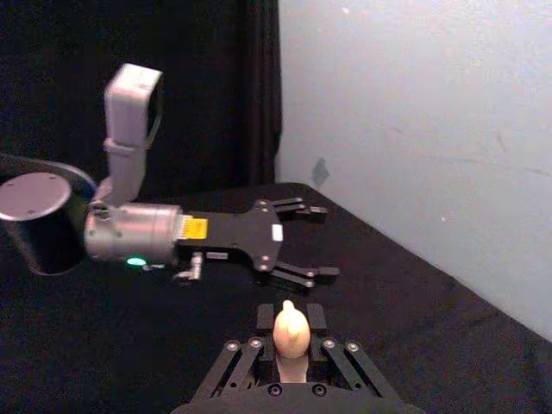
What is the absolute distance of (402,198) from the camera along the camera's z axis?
55.9cm

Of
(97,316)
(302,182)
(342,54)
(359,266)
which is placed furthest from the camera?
(302,182)

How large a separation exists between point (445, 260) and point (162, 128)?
27.17 inches

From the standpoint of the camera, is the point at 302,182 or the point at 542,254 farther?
the point at 302,182

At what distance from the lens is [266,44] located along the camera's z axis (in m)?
0.833

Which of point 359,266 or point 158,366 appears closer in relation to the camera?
point 158,366

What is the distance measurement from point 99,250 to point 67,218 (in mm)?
36

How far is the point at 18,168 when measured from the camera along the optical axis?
29.1 centimetres

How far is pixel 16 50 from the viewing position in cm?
68.1

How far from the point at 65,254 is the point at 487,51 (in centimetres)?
49.9

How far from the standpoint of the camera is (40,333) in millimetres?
366

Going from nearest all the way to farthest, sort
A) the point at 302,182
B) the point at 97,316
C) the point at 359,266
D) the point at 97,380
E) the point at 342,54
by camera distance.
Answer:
the point at 97,380 < the point at 97,316 < the point at 359,266 < the point at 342,54 < the point at 302,182

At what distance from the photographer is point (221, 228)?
31.7cm

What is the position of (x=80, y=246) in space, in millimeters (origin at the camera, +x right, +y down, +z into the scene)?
(-172, 35, 299)

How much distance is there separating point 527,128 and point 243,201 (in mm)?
506

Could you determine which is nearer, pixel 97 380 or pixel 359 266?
pixel 97 380

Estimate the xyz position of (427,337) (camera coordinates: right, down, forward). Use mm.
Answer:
(173, 147, 380)

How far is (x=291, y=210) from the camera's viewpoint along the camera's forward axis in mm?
350

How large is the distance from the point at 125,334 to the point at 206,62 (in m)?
0.675

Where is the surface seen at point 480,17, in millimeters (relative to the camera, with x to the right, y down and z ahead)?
(244, -224, 398)

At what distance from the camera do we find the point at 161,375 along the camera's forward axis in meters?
0.326

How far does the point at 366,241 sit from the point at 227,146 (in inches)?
19.75

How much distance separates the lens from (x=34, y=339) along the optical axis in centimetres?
35.8
